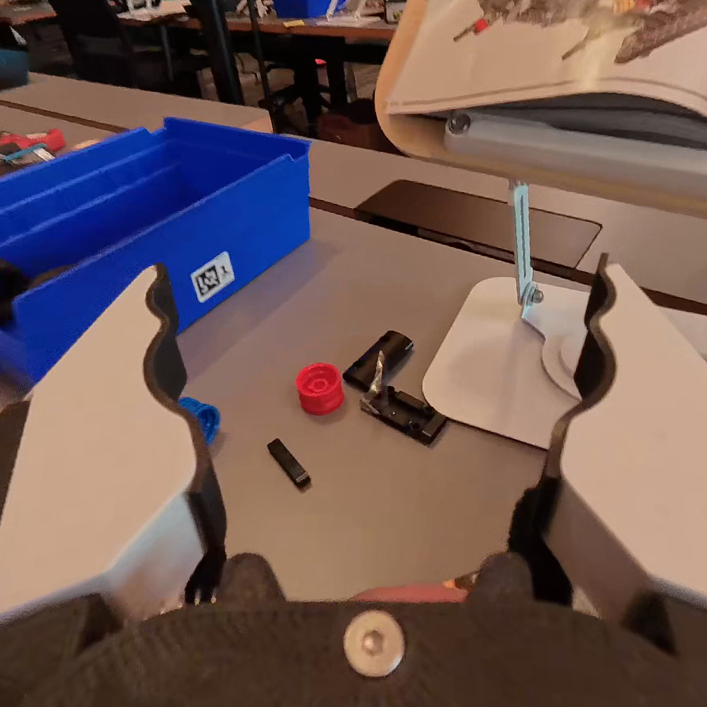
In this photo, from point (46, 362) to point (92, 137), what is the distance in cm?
56.3

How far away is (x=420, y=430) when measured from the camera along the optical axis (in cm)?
31.9

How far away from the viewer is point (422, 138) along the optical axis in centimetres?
27.5

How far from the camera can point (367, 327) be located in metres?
0.408

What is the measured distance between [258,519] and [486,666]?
0.858ft

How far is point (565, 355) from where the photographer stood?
0.344 m

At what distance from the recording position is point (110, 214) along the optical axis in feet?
1.734

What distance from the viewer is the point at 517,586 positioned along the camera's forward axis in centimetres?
6.0

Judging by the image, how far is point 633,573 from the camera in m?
0.062

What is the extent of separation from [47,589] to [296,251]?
464 mm

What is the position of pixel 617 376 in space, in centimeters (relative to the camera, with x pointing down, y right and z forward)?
(0.3, 4.7, 8.6)

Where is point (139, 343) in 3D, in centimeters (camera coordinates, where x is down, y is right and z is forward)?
(-0.3, -4.0, 9.7)

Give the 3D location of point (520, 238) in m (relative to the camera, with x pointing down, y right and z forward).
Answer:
(-0.079, 0.113, 0.320)

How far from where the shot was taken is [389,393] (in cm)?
34.4

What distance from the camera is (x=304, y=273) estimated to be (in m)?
0.474
